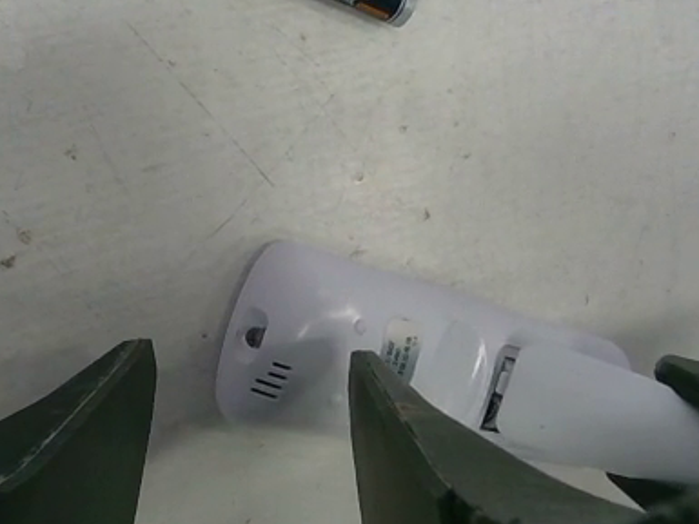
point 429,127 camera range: 7.5in
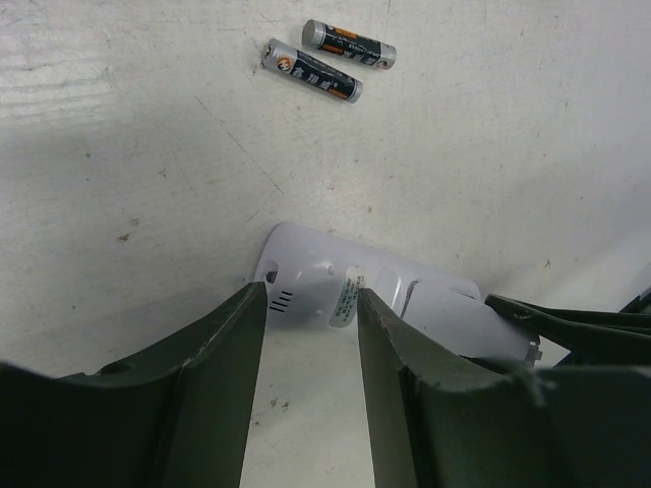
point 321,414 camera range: 8.0in
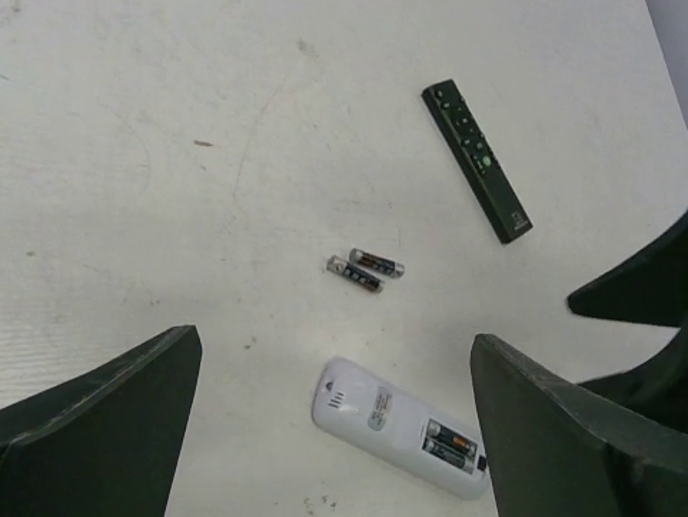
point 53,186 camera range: 11.9in
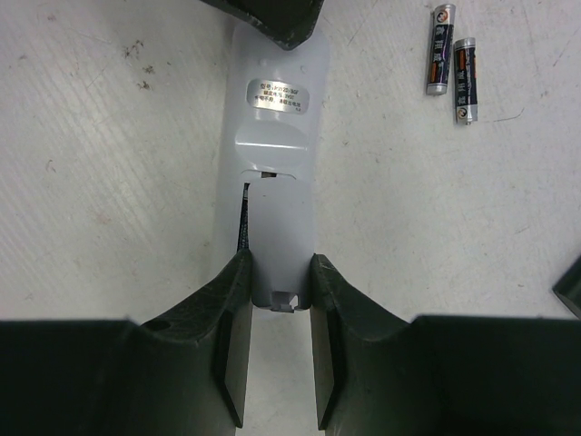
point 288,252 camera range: 5.4in
